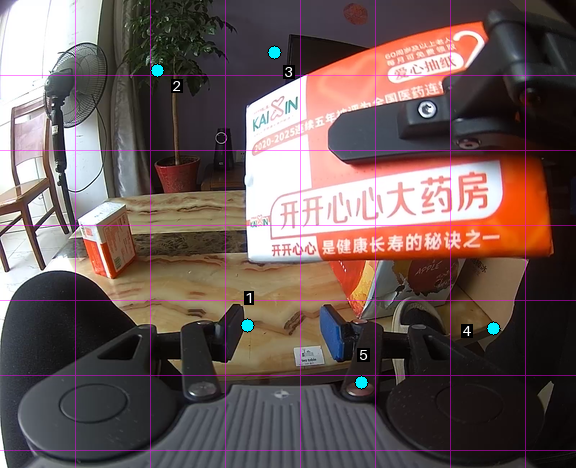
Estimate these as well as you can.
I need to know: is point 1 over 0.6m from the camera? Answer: No
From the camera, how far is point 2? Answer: 1.010m or so.
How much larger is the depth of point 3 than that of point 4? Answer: Looks like 0.951m.
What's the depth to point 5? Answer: Around 0.063m.
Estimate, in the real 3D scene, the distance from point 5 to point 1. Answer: 0.377m or so.
